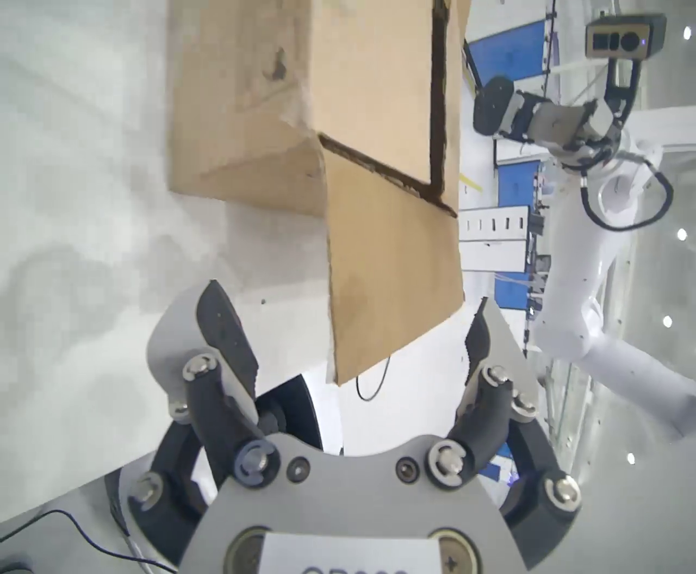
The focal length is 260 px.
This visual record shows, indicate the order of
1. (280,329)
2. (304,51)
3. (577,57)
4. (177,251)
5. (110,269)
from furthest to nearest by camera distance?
(577,57)
(280,329)
(177,251)
(110,269)
(304,51)

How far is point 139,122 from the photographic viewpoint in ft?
0.623

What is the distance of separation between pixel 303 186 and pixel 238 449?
0.182 metres

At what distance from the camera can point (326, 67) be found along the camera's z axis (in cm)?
11.8

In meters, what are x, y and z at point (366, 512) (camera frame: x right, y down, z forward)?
(0.003, 0.047, 0.052)

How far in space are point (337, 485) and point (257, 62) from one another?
0.185 meters

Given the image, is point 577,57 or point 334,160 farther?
point 577,57

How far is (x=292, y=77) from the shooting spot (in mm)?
118

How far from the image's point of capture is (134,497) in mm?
63

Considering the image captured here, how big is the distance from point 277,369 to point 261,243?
6.12 inches

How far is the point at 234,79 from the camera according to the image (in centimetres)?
14.3

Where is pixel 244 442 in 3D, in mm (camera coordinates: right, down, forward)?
(-28, 40, 65)

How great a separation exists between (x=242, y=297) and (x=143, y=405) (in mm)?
126

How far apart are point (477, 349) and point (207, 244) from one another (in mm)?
243

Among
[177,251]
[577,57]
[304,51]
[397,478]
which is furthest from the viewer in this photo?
[577,57]

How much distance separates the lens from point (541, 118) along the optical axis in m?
0.269

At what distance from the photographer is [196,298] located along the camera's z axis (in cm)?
9.1

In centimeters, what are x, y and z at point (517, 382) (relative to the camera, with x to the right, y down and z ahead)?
(5.3, 3.0, 8.1)

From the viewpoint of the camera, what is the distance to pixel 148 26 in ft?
0.601

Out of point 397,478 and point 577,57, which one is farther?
point 577,57

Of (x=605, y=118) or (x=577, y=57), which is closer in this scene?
(x=605, y=118)

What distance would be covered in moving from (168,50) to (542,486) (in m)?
0.346

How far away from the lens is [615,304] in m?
5.289
